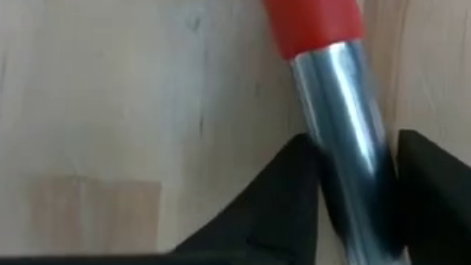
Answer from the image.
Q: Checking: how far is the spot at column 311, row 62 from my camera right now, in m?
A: About 0.090 metres
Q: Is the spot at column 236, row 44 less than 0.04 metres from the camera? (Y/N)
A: N
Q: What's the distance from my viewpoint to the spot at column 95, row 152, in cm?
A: About 10.7 centimetres
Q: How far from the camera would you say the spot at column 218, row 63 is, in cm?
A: About 10.2 centimetres
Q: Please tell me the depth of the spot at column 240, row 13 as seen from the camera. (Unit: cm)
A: About 10.0 centimetres
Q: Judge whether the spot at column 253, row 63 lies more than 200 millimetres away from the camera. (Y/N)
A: N
